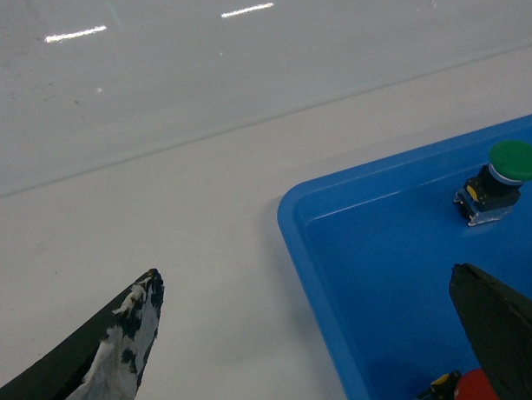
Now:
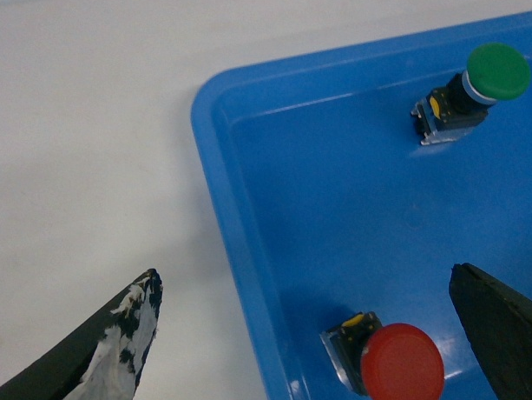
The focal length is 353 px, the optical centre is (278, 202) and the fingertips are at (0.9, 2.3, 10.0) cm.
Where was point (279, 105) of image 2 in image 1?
[342, 206]
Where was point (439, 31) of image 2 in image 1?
[462, 137]
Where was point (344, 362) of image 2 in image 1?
out of view
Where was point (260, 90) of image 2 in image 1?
[328, 195]
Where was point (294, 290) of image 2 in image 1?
[380, 362]
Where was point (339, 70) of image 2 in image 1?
[387, 174]
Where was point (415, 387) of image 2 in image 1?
out of view
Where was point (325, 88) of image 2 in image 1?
[378, 189]
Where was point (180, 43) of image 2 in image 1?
[260, 169]
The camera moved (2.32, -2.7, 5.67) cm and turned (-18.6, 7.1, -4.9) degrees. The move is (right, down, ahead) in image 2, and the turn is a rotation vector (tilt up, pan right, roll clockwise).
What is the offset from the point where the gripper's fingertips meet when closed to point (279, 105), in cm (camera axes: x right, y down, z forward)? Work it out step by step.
Same point in image 1: (342, 206)
Lens distortion: small
Without the rotation = (342, 206) rotated by (18.6, -7.1, 4.9) degrees = (304, 92)
Disparity in x = 304 - 279 = 25 px
Pixels from centre = 304 - 278 = 26 px
Depth = (focal length * move right - pixels from centre * move ahead) / disparity = (353 * 2.32 - 26 * 5.67) / 25 = (818.96 - 147.42) / 25 = 671.54 / 25 = 26.9 cm
Right of the camera = (x - centre x) * depth / focal length = (279 - 278) * 26.9 / 353 = 0.1 cm
Down from the camera = (y - centre y) * depth / focal length = (105 - 202) * 26.9 / 353 = -7.4 cm
From the fingertips = (right, down, depth) - fingertips = (0.1, -7.4, 26.9) - (0.9, 2.3, 10.0) = (-0.8, -9.7, 16.9) cm
Is that point where the fingertips would close? no
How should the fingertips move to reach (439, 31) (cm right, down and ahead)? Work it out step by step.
Same point in image 1: (462, 137)
Lens distortion: small
Without the rotation = (462, 137) rotated by (18.6, -7.1, 4.9) degrees = (436, 30)
Disparity in x = 436 - 439 = -3 px, too small to triangulate
Depth ≈ 27.6 cm
Right of the camera ≈ 12.8 cm
Down from the camera ≈ -13.5 cm
From the fingertips = (right, down, depth) - fingertips = (12.8, -13.5, 27.6) - (0.9, 2.3, 10.0) = (11.9, -15.8, 17.6) cm
Is that point where the fingertips would close? no
